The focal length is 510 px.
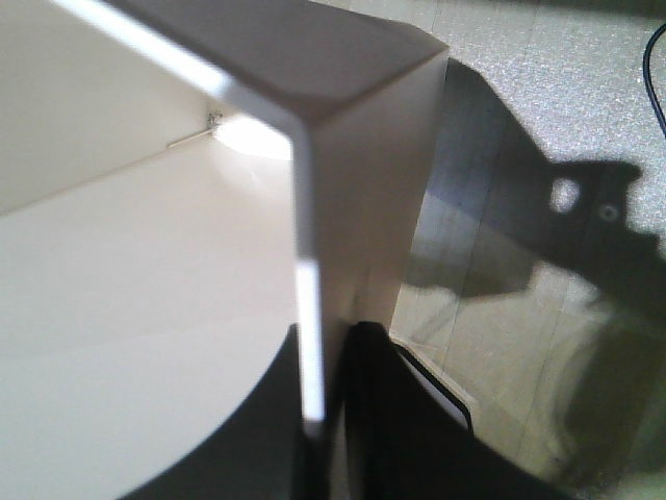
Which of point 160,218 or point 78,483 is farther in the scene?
point 160,218

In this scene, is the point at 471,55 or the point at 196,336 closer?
the point at 196,336

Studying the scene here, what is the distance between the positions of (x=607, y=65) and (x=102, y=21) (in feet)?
2.18

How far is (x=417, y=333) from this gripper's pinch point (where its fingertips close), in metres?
0.72

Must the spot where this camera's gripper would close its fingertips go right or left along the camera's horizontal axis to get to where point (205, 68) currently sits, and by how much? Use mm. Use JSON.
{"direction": "left", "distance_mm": 21}

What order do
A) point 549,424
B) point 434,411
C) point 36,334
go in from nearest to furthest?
point 434,411, point 36,334, point 549,424

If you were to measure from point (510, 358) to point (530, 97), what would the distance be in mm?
370

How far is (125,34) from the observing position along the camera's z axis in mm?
85

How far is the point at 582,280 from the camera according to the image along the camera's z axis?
678 mm

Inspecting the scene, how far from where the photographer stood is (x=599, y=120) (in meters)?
0.63

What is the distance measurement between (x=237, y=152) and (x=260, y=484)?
544 mm

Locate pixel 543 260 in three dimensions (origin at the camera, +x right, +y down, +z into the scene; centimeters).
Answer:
(28.1, 3.7, 70.2)

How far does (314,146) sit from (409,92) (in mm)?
101

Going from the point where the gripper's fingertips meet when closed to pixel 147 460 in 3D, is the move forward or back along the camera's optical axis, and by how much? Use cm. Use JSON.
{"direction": "forward", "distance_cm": 10.2}

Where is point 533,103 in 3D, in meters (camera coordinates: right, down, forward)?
(0.251, -0.165, 0.660)

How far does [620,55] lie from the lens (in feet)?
2.00

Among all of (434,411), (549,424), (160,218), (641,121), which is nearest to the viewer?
(434,411)

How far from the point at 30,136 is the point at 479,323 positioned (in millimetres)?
615

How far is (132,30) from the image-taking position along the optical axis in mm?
85

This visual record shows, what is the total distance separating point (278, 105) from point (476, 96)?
644mm

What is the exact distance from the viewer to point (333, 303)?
0.10 metres

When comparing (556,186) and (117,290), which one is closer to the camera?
(117,290)

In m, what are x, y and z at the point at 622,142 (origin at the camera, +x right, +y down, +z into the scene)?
(0.343, -0.109, 0.625)

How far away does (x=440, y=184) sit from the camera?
736 millimetres

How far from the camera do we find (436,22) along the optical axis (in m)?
0.68

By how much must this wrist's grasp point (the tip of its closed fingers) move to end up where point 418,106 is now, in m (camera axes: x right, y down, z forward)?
(0.035, -0.083, 0.094)

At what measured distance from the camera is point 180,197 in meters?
0.47
